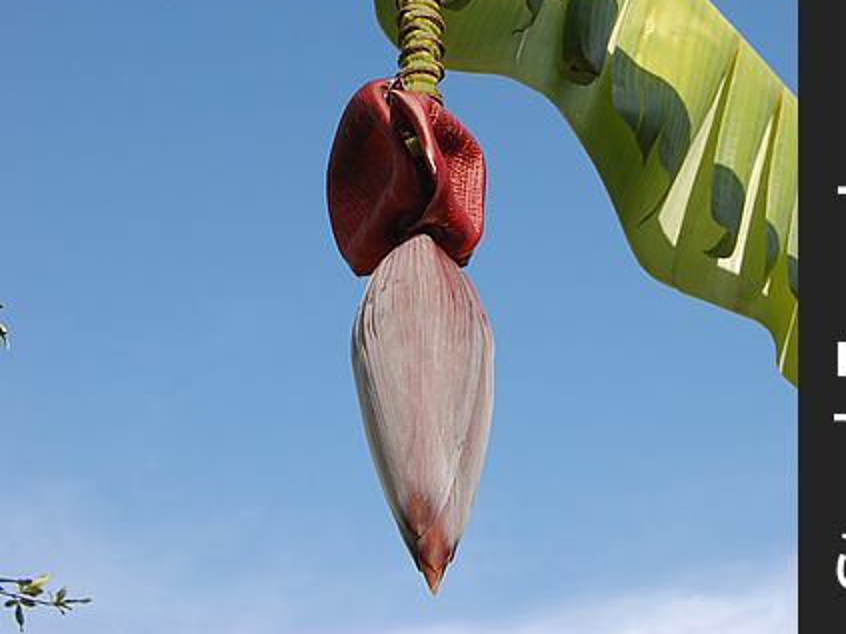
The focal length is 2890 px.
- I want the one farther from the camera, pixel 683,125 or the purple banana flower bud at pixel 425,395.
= pixel 683,125
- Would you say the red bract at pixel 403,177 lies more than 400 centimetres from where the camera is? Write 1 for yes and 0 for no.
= 0
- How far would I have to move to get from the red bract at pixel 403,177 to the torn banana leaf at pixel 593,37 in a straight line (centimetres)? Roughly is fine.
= 79
